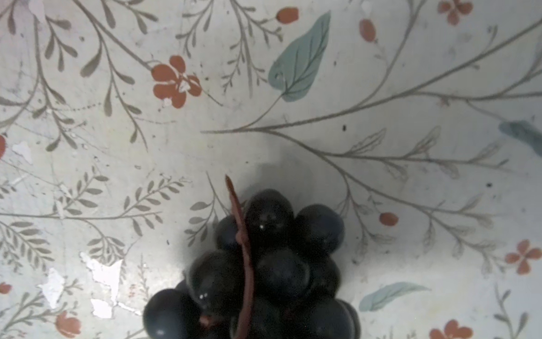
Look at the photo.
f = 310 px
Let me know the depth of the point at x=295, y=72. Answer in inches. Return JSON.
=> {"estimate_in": 4.9}
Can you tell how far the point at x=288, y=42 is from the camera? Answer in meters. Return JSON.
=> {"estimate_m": 0.124}
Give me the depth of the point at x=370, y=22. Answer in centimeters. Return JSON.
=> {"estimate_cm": 12.5}
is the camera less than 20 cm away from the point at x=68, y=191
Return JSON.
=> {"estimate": true}
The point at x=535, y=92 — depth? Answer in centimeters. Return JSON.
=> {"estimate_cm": 13.1}
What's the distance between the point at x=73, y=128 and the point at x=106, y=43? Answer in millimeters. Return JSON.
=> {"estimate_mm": 34}
